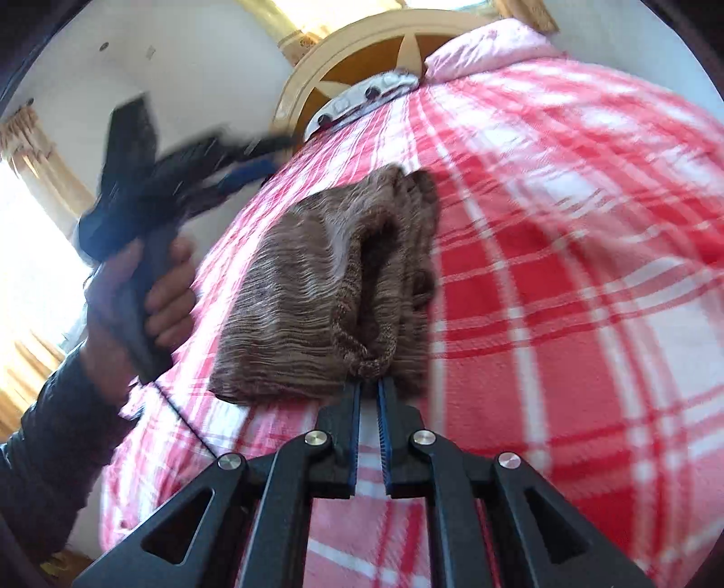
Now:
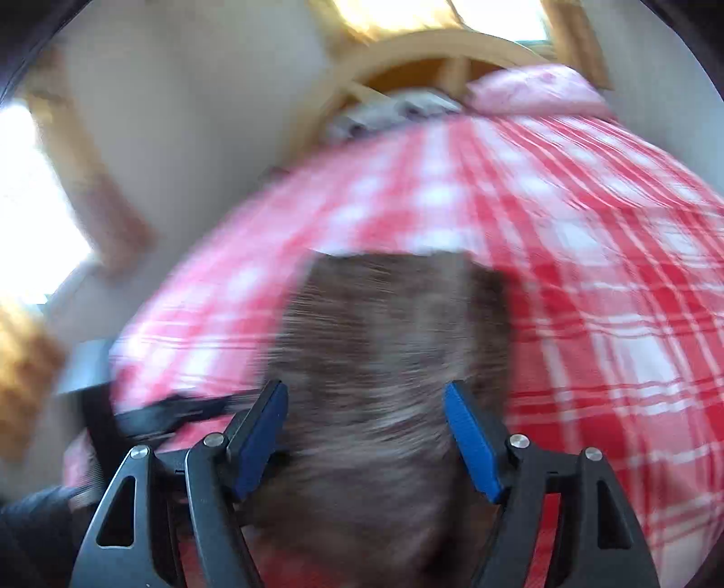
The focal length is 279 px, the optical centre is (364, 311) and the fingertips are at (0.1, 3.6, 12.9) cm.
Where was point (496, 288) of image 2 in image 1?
[421, 183]
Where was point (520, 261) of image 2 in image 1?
[448, 164]
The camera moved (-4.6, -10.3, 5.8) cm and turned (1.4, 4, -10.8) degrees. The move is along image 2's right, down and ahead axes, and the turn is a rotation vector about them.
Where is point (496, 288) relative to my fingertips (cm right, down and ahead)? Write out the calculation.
Same point in image 1: (421, 183)
Lens distortion: too large to triangulate
Depth ~ 21.8 cm
Right of the camera ~ 11.2 cm
Down from the camera ~ -2.0 cm
Offset = (right, down, depth) - fingertips = (11.2, -2.0, 21.8) - (0.1, 3.6, 12.9) = (11.1, -5.6, 8.9) cm
Between the fingers? no
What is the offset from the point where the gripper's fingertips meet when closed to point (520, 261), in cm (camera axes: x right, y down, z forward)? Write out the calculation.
Same point in image 1: (448, 164)
Lens distortion: too large to triangulate
Depth ~ 25.1 cm
Right of the camera ~ 15.9 cm
Down from the camera ~ -5.1 cm
Offset = (right, down, depth) - fingertips = (15.9, -5.1, 25.1) - (0.1, 3.6, 12.9) = (15.8, -8.7, 12.2) cm
Between the fingers? no
